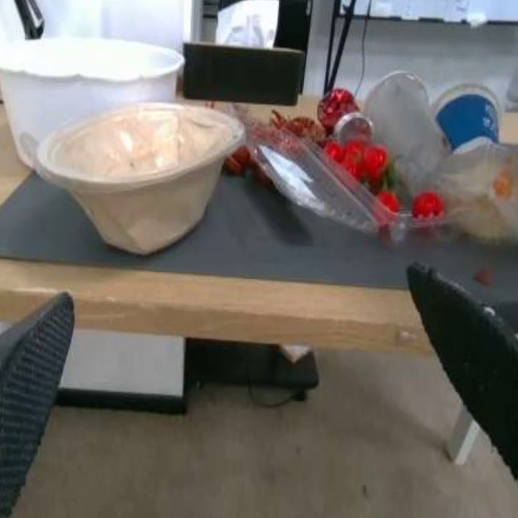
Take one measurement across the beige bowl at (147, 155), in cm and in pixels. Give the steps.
Physical size ≈ 12.1 cm
Endpoints: (105, 114), (204, 212)
Apparent size = √((204 - 105)² + (212 - 114)²) = 139 px
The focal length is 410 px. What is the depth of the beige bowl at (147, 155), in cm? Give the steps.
Depth = focal length × physical size / apparent size = 410 × 12.1 / 139 = 35.7 cm
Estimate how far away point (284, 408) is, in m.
1.198
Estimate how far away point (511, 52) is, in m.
2.630
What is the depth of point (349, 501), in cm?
99.7
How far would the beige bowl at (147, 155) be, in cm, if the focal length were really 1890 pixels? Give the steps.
Depth = focal length × physical size / apparent size = 1890 × 12.1 / 139 = 164.5 cm
